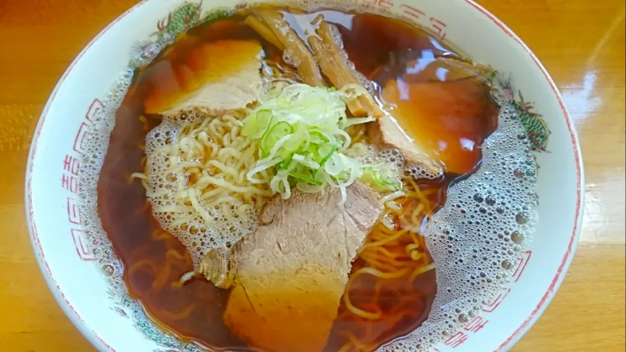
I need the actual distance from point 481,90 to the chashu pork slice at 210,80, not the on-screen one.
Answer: Approximately 10.4 centimeters.
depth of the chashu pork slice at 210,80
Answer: Around 25.3 centimeters.
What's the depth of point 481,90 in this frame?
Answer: 25.5 centimeters from the camera.
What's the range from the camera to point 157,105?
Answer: The depth is 25.0 centimeters.
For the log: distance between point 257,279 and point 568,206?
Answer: About 10.9 centimeters apart.
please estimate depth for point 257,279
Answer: About 22.5 centimeters from the camera.
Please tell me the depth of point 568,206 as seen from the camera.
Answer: Approximately 22.3 centimeters.
